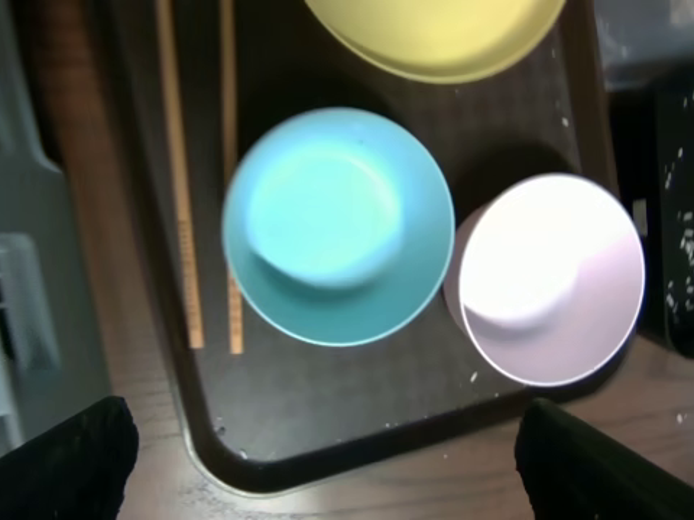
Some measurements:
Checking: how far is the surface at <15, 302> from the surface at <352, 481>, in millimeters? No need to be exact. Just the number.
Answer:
220
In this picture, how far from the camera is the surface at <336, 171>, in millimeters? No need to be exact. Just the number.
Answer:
278
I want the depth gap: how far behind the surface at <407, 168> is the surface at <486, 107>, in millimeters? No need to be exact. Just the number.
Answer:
44
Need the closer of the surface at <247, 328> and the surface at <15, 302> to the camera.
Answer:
surface at <15, 302>
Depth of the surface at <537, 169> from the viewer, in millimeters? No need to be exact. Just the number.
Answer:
315
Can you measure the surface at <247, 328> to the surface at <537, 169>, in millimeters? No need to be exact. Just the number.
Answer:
212
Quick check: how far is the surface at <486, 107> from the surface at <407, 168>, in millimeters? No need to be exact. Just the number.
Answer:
85
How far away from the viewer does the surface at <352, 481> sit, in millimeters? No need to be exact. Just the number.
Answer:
300
